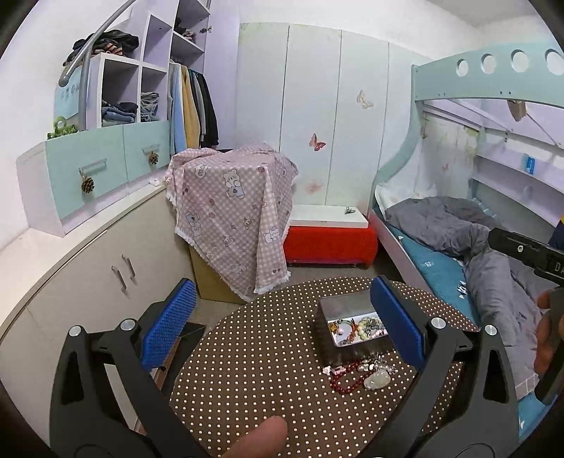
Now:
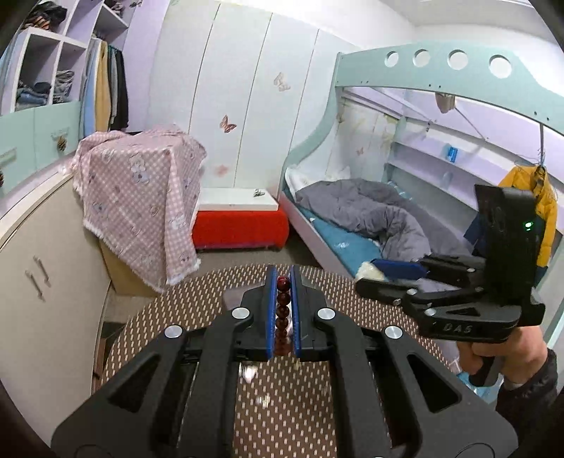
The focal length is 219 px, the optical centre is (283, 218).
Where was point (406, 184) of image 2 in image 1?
[490, 200]
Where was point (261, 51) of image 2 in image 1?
[339, 69]
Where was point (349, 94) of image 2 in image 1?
[430, 108]
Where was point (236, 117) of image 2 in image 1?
[325, 136]
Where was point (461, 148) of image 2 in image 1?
[538, 157]
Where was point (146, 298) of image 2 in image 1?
[229, 304]
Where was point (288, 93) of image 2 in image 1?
[372, 111]
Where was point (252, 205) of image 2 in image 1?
[343, 222]
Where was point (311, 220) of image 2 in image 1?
[399, 238]
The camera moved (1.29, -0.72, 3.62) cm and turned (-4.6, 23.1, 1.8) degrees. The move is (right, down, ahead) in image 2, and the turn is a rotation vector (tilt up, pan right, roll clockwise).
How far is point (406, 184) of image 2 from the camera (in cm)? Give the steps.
In image 1: (490, 200)
Lens distortion: too large to triangulate
Depth by eye ≈ 194.0 cm
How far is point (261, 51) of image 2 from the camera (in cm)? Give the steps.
In image 1: (339, 69)
Lens distortion: too large to triangulate
Depth by eye ≈ 122.7 cm
